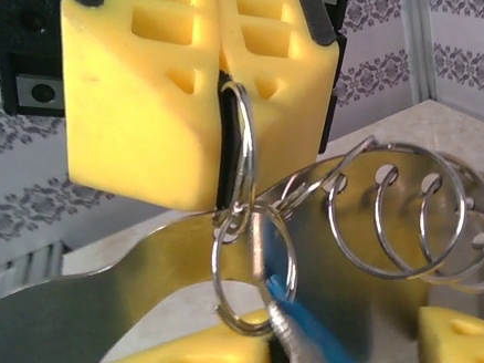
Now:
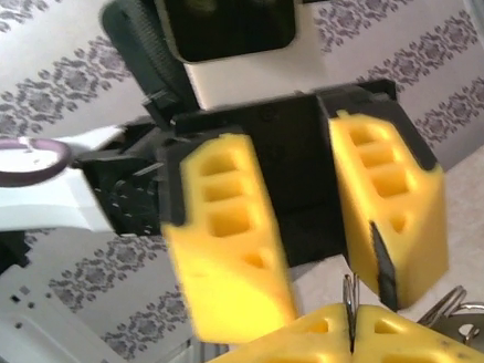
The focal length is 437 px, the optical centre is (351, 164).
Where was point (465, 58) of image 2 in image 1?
[384, 29]
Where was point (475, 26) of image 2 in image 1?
[401, 0]
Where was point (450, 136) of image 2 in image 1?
[351, 103]
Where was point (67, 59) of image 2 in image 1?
out of view
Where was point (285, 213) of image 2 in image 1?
hidden
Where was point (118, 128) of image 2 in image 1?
out of view
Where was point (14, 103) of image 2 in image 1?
out of view
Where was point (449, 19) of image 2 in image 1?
out of view
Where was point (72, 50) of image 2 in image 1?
out of view
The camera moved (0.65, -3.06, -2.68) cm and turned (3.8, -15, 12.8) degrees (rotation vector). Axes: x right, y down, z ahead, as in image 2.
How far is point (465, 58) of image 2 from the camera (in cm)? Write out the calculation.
Same point in image 1: (384, 29)
Lens distortion: small
Corrected for the turn = (384, 29) rotated by (-3.8, 15, -12.8) degrees = (472, 38)
Disparity in y = 38 − 58 = -20 px
Pixels from centre = 38 − 164 = -126 px
Depth = (focal length × move down − pixels from centre × move ahead) / disparity = (437 × (-3.06) − (-126) × (-2.68)) / (-20) = (-1337.22 − 337.68) / (-20) = -1674.9 / (-20) = 83.7 cm
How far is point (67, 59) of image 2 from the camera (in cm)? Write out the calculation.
Same point in image 1: out of view, so can't triangulate
Depth by eye ≈ 64.6 cm
